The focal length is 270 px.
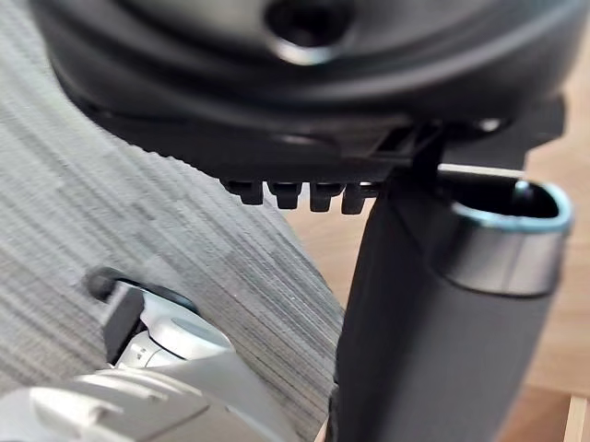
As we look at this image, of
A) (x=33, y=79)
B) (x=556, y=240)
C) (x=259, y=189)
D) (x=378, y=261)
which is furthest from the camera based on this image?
(x=33, y=79)

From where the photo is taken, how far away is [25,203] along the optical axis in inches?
17.86

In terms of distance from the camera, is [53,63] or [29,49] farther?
[29,49]

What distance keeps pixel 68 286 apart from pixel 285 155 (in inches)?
23.02

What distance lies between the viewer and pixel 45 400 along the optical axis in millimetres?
168

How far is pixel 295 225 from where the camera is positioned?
0.613m

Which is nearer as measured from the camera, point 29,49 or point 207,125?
point 207,125

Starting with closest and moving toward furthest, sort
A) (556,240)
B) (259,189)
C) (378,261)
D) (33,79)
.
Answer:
1. (556,240)
2. (378,261)
3. (259,189)
4. (33,79)

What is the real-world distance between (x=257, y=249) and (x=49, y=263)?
1.223 ft

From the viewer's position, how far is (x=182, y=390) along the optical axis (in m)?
0.202

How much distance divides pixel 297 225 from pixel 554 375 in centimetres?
48.1

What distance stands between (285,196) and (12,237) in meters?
0.559

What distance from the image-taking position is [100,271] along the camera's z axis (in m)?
0.494

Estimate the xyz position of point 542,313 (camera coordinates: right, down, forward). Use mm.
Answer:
(37, 12, 43)

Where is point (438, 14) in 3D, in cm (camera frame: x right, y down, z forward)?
(1.7, -2.9, 3.6)

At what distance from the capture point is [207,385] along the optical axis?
222 mm

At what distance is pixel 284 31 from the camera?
0.039 metres

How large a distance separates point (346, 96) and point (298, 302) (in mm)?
670

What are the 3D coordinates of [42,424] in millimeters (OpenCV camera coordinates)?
(-158, 114, 158)

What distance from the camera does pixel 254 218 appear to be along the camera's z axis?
26.10 inches

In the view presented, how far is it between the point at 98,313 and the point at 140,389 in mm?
387

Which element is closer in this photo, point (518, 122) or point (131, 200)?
point (518, 122)

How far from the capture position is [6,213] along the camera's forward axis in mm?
439
